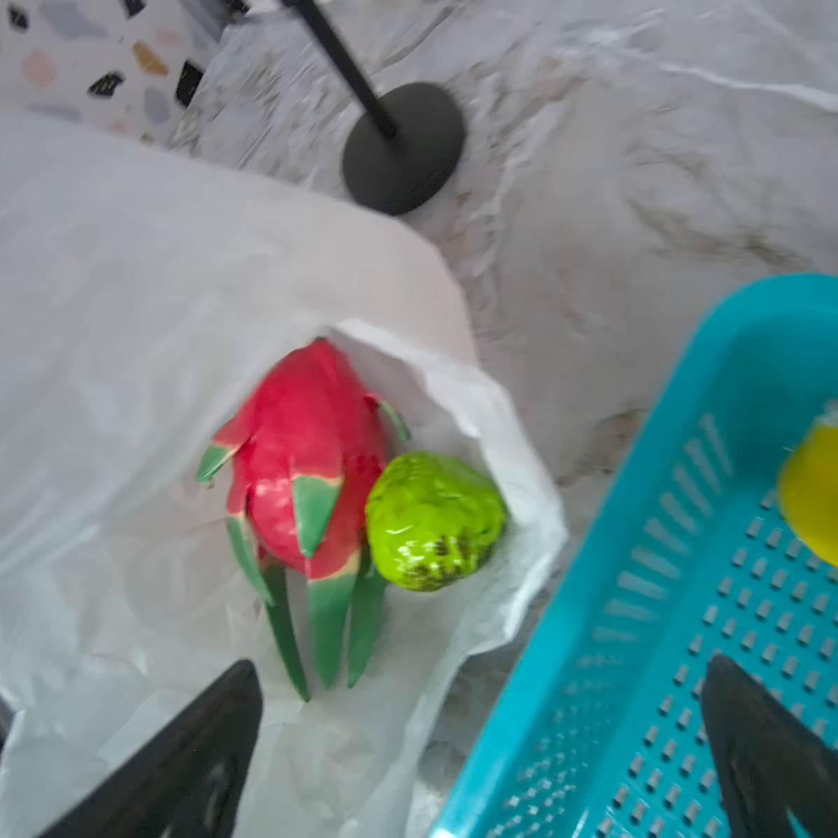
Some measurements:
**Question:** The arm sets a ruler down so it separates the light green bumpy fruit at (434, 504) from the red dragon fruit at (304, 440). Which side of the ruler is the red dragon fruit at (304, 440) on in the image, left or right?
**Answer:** left

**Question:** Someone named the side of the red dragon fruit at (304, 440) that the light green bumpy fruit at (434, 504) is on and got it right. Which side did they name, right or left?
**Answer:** right

